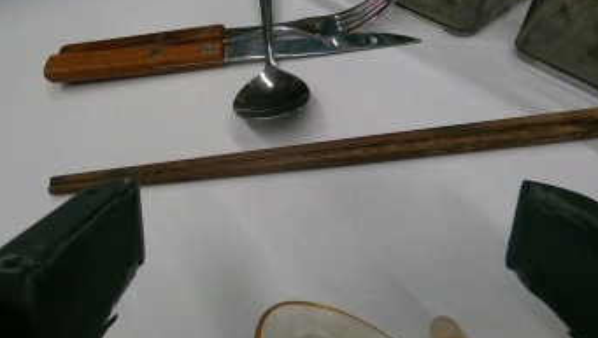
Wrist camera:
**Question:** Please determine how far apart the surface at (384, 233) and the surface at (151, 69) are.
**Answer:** 6 in

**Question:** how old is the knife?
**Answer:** Can't tell from the photo.

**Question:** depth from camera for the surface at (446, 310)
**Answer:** 5 in

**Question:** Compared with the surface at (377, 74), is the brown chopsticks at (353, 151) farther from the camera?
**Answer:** no

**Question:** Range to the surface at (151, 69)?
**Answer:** 8 in

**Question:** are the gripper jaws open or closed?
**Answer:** Open.

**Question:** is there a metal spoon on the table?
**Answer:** Yes, there's a metal spoon lying near the knife and fork.

